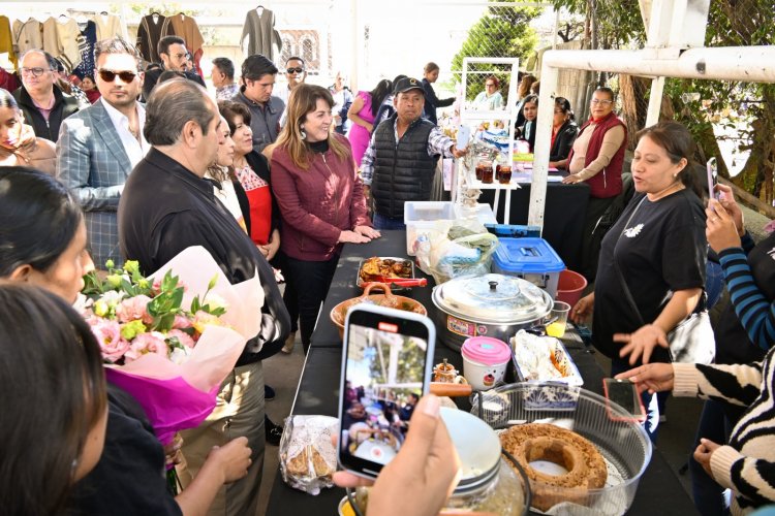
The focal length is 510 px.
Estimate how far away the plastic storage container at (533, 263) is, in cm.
231.6
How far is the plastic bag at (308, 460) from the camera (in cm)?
131.4
